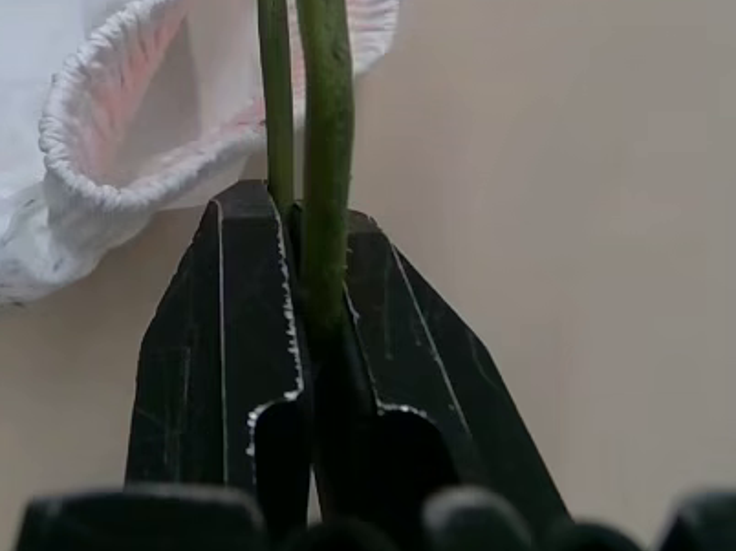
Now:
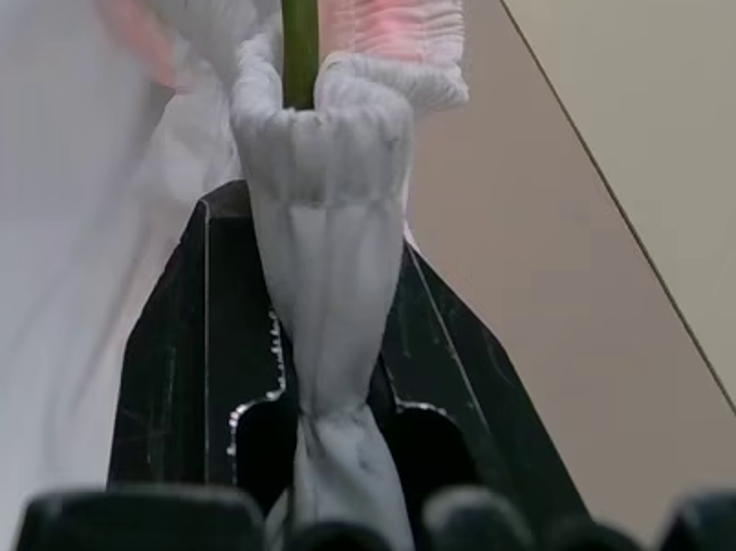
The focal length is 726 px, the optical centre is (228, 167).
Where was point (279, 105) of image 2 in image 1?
moved
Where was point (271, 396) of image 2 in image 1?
on the gripper
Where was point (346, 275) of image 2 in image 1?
moved
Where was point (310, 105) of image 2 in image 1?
moved
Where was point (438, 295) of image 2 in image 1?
on the gripper
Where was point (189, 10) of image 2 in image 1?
moved
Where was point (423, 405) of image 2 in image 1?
on the gripper
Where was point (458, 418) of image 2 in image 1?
on the gripper
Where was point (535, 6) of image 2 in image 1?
out of view
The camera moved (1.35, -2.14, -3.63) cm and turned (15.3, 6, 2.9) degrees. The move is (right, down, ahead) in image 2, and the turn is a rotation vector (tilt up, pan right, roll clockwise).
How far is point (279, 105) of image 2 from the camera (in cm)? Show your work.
In image 1: it moved, so can't triangulate
Depth ≈ 7.1 cm
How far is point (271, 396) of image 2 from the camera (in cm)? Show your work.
In image 1: it moves with the camera, so can't triangulate
Depth ≈ 5.7 cm
